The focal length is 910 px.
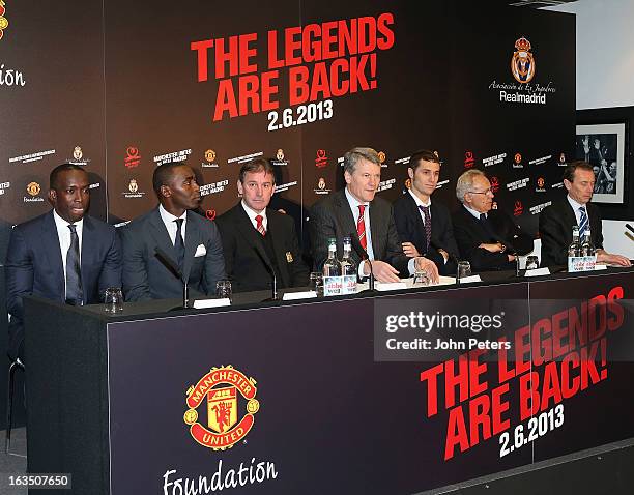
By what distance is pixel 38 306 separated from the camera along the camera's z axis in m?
3.36

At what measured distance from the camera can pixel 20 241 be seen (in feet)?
14.9

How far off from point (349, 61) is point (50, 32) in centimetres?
205

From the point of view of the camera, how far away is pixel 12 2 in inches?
187

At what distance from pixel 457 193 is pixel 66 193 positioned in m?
2.62

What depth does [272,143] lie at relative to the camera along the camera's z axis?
5750 mm

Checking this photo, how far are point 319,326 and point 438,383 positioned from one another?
2.19 ft

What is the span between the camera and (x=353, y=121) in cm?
614

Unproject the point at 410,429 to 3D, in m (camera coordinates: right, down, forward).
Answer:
(0.38, 0.74, 3.68)

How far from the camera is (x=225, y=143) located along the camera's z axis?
5543mm

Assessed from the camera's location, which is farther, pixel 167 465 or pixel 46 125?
pixel 46 125

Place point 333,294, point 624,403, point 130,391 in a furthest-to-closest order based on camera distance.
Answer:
point 624,403, point 333,294, point 130,391

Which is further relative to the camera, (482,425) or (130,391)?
(482,425)

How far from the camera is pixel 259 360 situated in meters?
3.26

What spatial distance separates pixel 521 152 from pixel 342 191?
2644mm

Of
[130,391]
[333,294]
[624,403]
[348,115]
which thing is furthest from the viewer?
[348,115]

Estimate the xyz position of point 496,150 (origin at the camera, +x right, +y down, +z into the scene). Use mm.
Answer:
(1387, -748, 6988)

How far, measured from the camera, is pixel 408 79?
6.43m

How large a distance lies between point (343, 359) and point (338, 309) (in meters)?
0.20

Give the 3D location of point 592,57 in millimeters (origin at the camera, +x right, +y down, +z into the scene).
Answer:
(2297, -1588, 7562)

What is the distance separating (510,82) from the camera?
707 cm

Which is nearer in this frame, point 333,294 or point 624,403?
point 333,294

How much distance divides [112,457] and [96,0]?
3003 mm
